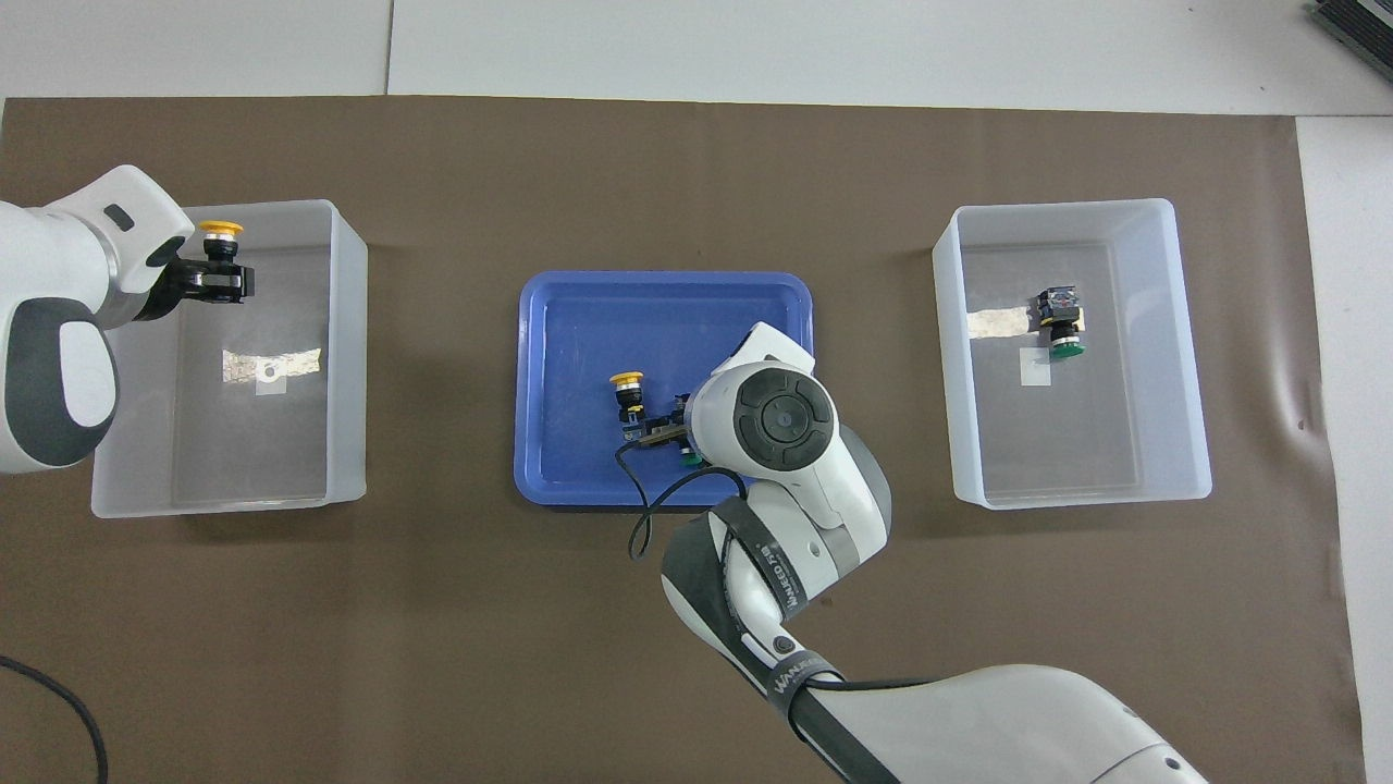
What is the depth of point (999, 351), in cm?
89.0
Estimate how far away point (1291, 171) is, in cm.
92.6
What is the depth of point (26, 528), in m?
0.850
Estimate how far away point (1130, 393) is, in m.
0.884
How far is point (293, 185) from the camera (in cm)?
91.2
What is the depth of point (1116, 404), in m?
0.884
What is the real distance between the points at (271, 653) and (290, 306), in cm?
39.6
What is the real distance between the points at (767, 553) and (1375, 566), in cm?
80.1
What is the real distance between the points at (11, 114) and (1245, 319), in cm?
153.5
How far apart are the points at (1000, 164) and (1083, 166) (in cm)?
10.3
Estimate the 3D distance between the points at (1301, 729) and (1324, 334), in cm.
45.6
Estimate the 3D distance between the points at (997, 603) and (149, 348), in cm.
101.6
